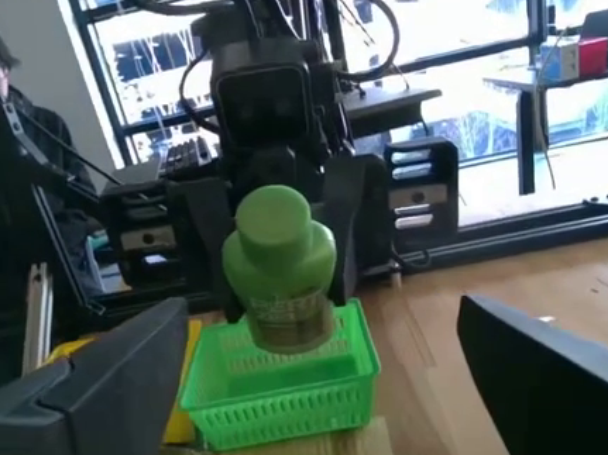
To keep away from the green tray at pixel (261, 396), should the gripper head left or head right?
Right
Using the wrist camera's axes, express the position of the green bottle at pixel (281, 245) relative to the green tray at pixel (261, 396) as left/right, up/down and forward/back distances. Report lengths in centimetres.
Right: 2 centimetres, up: 11 centimetres and back: 19 centimetres
